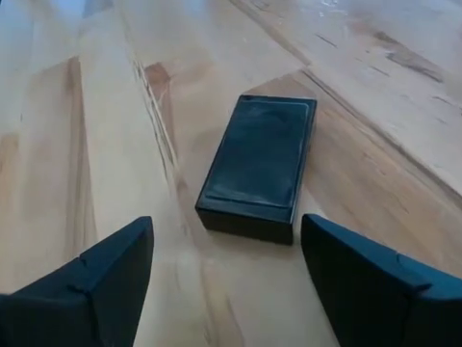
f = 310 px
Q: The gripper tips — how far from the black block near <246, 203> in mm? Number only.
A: 11
